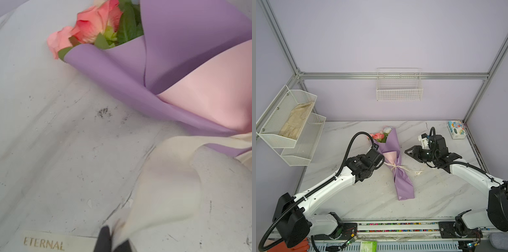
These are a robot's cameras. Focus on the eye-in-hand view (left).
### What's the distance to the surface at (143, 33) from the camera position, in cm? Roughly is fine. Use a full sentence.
In this image, the depth of the surface at (143, 33) is roughly 31 centimetres.

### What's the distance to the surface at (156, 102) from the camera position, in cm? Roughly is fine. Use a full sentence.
In this image, the depth of the surface at (156, 102) is roughly 24 centimetres.

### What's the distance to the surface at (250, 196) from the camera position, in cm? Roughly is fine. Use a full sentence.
In this image, the depth of the surface at (250, 196) is roughly 26 centimetres.

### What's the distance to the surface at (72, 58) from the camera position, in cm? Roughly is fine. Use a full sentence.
In this image, the depth of the surface at (72, 58) is roughly 29 centimetres.

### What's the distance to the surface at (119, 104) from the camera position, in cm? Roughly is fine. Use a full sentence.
In this image, the depth of the surface at (119, 104) is roughly 34 centimetres.

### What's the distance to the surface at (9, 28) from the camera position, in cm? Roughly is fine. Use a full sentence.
In this image, the depth of the surface at (9, 28) is roughly 44 centimetres.

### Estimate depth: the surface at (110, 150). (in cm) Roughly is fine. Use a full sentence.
From the viewpoint of this photo, the surface at (110, 150) is 32 centimetres away.

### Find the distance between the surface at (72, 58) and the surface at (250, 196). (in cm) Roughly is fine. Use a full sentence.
From the surface at (72, 58) to the surface at (250, 196) it is 27 centimetres.

